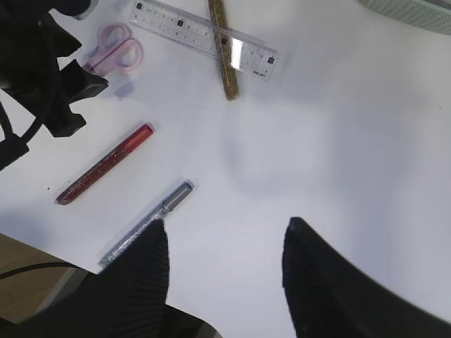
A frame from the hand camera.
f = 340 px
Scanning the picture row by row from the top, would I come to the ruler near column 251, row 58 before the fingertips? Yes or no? Yes.
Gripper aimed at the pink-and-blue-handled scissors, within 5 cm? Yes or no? no
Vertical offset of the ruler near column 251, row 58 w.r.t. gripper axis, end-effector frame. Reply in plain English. Nudge it 2.1 cm up.
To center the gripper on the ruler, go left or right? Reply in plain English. Hmm, right.
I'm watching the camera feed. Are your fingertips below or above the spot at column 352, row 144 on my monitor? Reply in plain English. The fingertips appear below the spot at column 352, row 144 in the picture.
